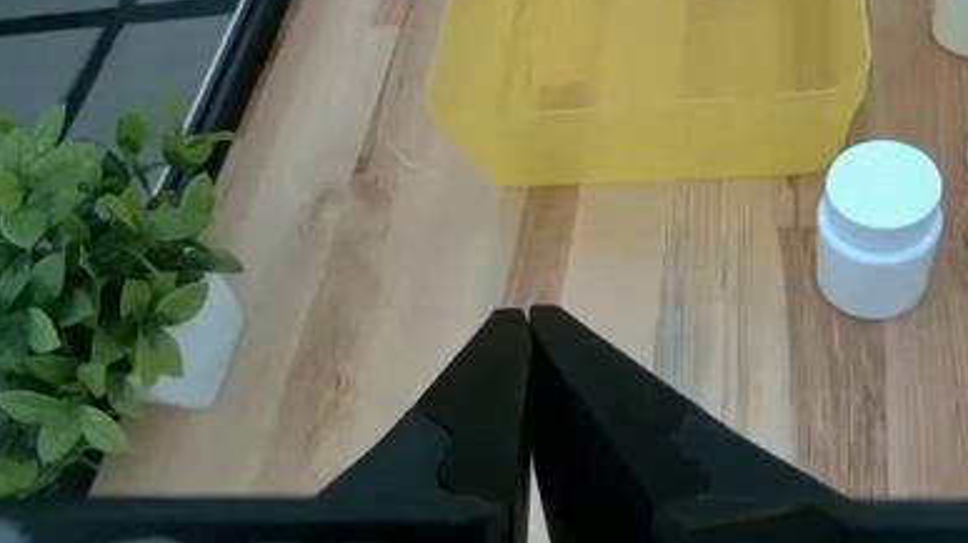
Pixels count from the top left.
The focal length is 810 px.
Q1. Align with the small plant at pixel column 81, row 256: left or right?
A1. left

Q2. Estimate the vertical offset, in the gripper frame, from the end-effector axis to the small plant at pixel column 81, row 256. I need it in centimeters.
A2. 7.4 cm down

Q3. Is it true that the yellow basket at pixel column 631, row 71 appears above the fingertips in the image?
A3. yes

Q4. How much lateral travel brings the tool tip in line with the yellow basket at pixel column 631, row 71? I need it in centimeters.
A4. 7.8 cm to the right

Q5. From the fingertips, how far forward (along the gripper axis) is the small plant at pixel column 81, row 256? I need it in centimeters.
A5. 19.7 cm

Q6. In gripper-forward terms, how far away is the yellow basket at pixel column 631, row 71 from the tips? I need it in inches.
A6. 12.8 in

